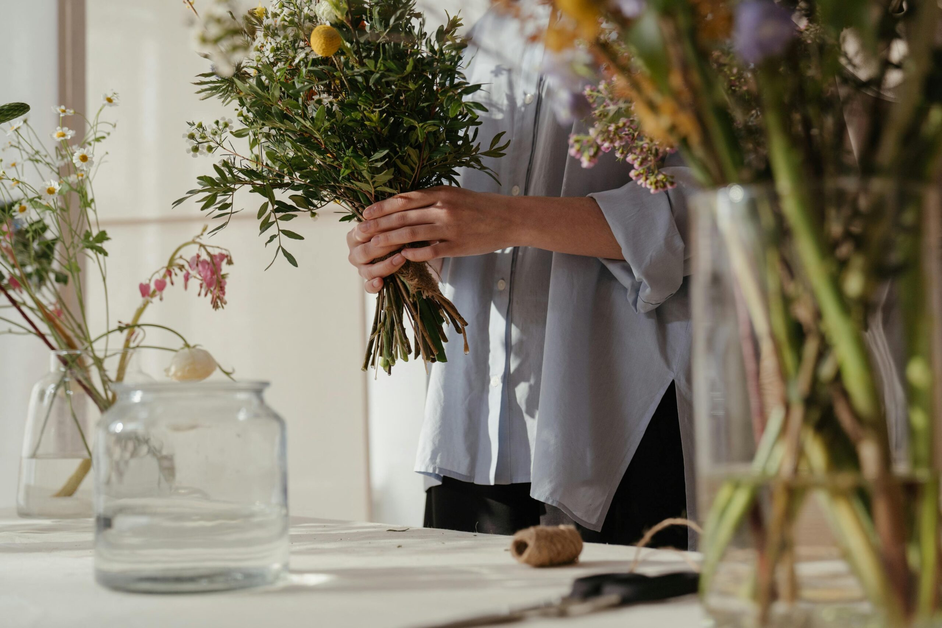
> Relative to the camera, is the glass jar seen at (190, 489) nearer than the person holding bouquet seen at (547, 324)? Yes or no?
yes
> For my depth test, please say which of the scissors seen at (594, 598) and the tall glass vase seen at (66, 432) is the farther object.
tall glass vase
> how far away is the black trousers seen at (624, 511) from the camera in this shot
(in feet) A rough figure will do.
5
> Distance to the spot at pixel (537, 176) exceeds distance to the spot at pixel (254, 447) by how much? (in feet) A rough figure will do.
2
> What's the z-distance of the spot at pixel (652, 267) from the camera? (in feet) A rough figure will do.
5
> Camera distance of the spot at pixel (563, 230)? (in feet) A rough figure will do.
5
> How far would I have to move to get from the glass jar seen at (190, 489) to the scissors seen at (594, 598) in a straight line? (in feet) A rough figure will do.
1
